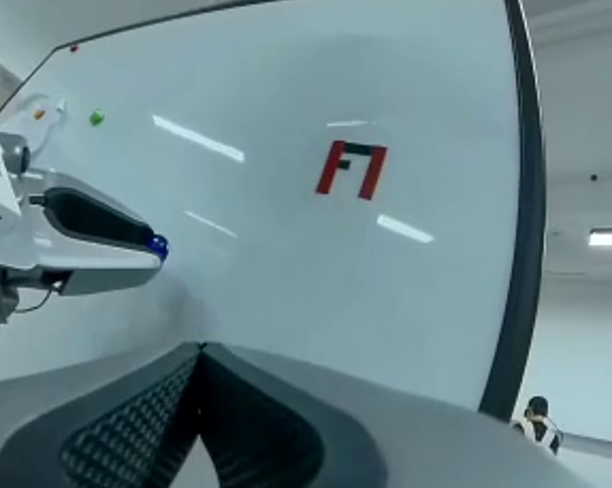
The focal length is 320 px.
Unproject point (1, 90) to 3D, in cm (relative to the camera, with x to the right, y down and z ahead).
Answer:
(-410.5, -203.3, 276.5)

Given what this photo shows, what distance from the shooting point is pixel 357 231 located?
25.6 cm

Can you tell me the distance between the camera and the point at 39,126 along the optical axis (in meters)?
0.47

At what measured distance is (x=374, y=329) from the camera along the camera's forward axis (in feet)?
0.74

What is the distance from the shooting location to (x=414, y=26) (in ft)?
1.11

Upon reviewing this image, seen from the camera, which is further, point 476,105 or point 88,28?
point 88,28

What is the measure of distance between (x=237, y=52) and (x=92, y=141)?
265 millimetres

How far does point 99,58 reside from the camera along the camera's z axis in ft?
1.80

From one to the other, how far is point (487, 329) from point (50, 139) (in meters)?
0.67

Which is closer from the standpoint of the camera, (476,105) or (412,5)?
(476,105)

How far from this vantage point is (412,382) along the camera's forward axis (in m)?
0.21

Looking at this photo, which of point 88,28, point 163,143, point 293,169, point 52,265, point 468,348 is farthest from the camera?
point 88,28

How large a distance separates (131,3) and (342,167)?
12.077 feet

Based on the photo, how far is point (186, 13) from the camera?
519 millimetres

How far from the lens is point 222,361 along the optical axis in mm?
100

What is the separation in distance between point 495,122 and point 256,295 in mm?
249

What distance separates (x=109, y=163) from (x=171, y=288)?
0.748 ft

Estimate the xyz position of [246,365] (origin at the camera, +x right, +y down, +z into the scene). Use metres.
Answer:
(-0.017, 0.038, 0.098)

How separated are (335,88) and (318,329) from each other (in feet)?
0.79

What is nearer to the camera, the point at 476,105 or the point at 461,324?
the point at 461,324

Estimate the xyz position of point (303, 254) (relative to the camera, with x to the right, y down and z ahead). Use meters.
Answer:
(-0.001, 0.008, 0.258)

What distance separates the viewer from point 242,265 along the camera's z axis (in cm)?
26.5

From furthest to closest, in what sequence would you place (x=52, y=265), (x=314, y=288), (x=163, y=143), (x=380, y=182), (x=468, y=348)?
(x=163, y=143) > (x=380, y=182) > (x=314, y=288) > (x=468, y=348) > (x=52, y=265)
